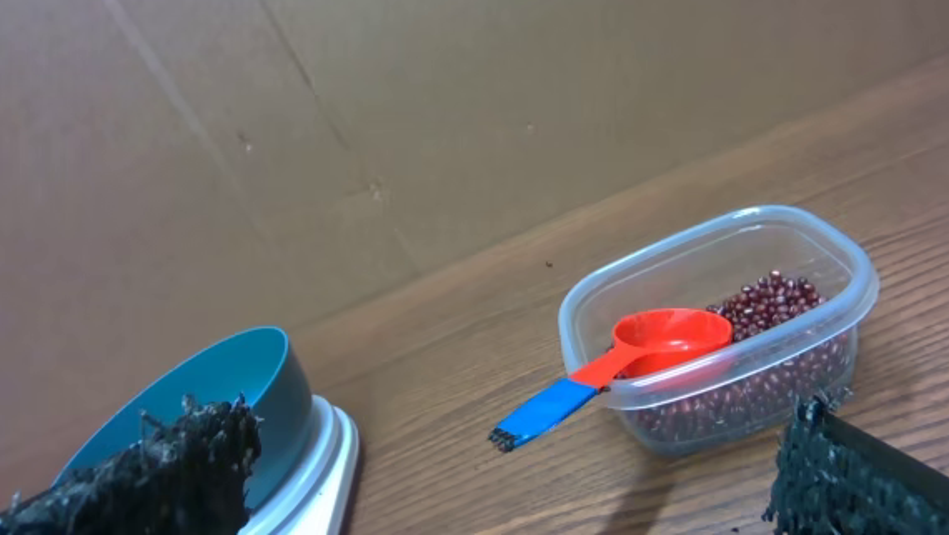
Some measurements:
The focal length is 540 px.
(1) Is the target, the bowl at column 691, row 407, left or right of where the fingers are?
Solution: Right
(2) Tell me the end-effector-frame translation to the scale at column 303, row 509. [millimetres] Don't use digits.
Solution: Left one hundred forty-one millimetres / down two hundred thirty-two millimetres / forward one hundred sixty-six millimetres
(3) With 300 millimetres more along my pointing direction, would I still be short of the bowl at column 691, row 407?
Solution: Nope
